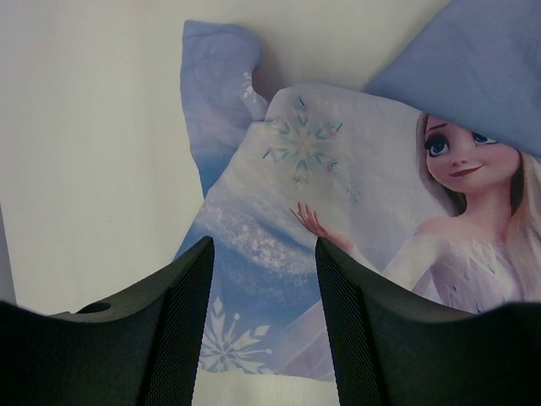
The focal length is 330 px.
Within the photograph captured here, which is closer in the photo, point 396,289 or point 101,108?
point 396,289

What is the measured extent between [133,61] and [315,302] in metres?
0.329

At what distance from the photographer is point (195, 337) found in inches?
4.43

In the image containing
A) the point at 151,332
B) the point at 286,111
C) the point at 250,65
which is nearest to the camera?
the point at 151,332

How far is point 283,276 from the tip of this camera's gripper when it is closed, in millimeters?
198

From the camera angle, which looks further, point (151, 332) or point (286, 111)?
point (286, 111)

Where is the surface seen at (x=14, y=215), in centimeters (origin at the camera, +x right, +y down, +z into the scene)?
(-39.4, 1.6, 50.3)

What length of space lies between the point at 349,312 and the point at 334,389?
0.305 metres

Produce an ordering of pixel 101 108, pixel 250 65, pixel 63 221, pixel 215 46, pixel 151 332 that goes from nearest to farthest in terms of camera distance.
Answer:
pixel 151 332
pixel 250 65
pixel 215 46
pixel 101 108
pixel 63 221

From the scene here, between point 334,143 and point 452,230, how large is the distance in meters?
0.109

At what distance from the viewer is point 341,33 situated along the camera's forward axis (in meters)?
0.282

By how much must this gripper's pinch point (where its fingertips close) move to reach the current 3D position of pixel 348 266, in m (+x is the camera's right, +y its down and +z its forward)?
(0.029, 0.002, -0.041)

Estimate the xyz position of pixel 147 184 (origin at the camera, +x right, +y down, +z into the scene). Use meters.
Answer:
(-0.147, -0.024, 0.393)

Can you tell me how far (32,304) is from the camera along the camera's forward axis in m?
0.527

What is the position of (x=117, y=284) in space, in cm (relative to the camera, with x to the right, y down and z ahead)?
(-20.6, 10.7, 44.4)

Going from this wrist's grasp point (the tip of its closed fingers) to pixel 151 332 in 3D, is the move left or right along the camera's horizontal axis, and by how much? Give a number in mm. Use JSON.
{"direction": "left", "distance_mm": 22}

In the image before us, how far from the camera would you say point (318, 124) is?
9.27 inches

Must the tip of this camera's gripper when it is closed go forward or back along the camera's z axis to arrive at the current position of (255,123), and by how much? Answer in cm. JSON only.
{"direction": "forward", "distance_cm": 8.8}

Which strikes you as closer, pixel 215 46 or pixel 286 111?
pixel 286 111

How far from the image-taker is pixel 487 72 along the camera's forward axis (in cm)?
23.7

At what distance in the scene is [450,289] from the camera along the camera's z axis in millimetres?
248

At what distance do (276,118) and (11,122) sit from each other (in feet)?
1.473

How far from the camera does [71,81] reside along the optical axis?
411mm

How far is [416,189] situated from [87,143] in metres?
0.389

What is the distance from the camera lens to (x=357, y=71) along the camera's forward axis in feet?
0.924

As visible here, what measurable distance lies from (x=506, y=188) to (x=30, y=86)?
55.0cm

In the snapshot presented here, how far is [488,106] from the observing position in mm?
240
